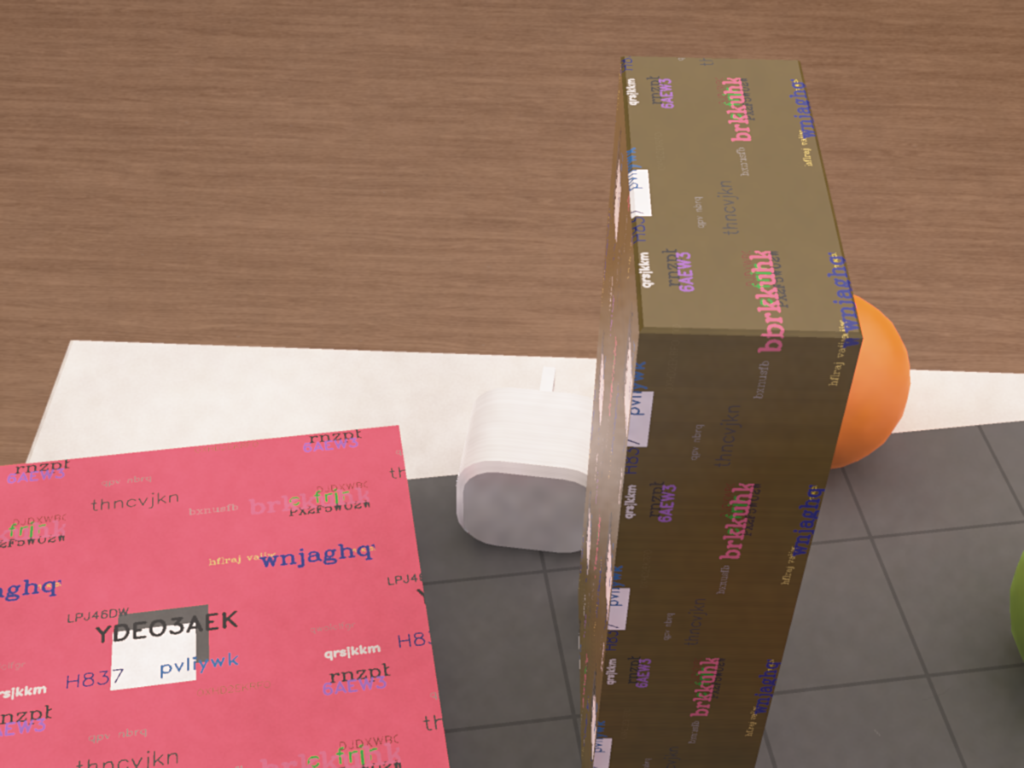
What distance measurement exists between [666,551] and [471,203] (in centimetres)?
172.9

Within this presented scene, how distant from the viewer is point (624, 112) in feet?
0.999

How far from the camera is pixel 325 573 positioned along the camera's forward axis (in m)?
0.420

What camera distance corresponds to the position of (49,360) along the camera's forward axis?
1767mm

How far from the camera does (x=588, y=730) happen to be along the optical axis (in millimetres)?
381

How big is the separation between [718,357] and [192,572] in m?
0.213

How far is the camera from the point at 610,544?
315mm

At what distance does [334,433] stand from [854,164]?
174.3 cm

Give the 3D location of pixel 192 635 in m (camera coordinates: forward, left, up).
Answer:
(0.404, 0.089, -0.070)

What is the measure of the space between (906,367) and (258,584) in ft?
0.708

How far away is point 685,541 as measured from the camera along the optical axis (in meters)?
0.296

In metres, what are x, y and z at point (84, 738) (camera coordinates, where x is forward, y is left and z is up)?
(0.380, 0.111, -0.092)

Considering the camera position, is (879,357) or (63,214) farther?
(63,214)

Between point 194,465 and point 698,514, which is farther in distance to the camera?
point 194,465

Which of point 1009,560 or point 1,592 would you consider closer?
point 1,592

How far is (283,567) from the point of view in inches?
16.59

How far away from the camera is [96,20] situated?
7.622 ft
